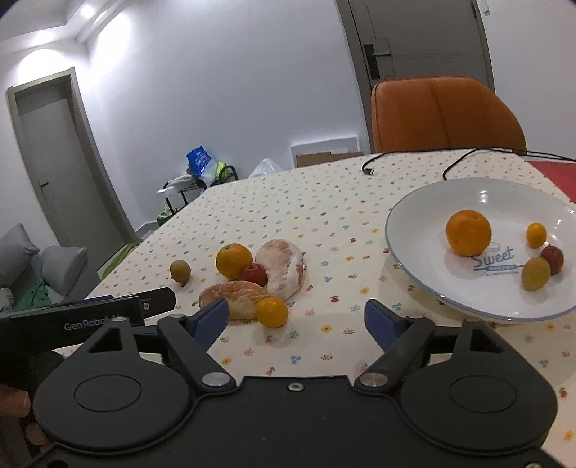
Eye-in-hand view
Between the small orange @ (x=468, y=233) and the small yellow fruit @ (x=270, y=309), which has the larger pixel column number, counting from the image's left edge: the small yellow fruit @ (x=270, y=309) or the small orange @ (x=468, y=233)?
the small orange
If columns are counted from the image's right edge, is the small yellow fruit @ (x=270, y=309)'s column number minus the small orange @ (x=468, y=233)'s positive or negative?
positive
